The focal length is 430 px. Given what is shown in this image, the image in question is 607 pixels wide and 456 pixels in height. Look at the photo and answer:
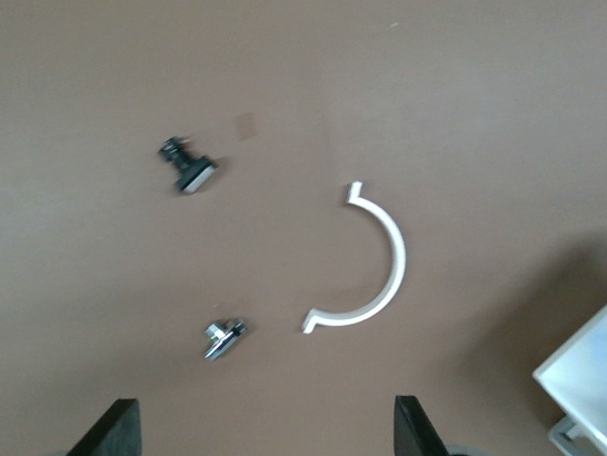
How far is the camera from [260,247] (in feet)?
1.770

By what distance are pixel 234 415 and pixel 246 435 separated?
32mm

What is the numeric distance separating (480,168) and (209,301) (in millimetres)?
380

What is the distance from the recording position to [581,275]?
1.838 ft

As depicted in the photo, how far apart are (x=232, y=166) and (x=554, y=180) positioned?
40.5cm

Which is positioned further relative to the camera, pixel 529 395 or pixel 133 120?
pixel 529 395

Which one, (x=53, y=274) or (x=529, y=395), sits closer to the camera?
(x=53, y=274)

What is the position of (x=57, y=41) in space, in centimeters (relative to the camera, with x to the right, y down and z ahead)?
(-29.2, -22.1, 51.0)

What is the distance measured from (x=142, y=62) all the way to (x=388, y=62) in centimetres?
29.5

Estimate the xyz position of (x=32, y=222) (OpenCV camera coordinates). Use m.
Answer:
(-0.335, -0.006, 0.525)

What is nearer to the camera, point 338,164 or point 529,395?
point 338,164

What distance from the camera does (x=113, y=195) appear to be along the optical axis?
0.527 m

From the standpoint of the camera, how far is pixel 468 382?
0.565 metres

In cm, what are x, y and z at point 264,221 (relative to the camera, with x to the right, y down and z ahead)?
(-4.9, -0.7, 53.7)

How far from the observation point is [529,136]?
54.3cm

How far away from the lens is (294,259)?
0.543 meters

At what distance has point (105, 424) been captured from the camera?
127mm

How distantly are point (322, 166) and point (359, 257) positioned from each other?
0.404ft

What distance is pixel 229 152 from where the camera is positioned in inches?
20.83

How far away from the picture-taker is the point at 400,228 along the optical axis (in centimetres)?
54.6

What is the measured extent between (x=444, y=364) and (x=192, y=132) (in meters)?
0.436
